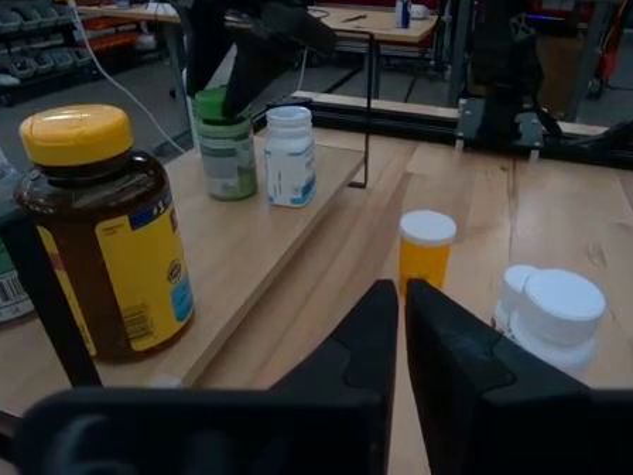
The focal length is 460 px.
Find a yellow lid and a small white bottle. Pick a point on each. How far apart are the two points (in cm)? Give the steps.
Yellow lid: pixel (74, 135), depth ≈ 20.8 cm
Small white bottle: pixel (291, 137), depth ≈ 39.7 cm
Offset in the image plane ≈ 7.8 cm
Depth offset = 39.7 − 20.8 = 18.9 cm
Distance = √(offset in the image plane² + depth offset²) = √(7.8² + 18.9²) = 20.4 cm
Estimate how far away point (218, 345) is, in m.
0.292
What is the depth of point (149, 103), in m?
3.160
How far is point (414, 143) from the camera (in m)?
0.702
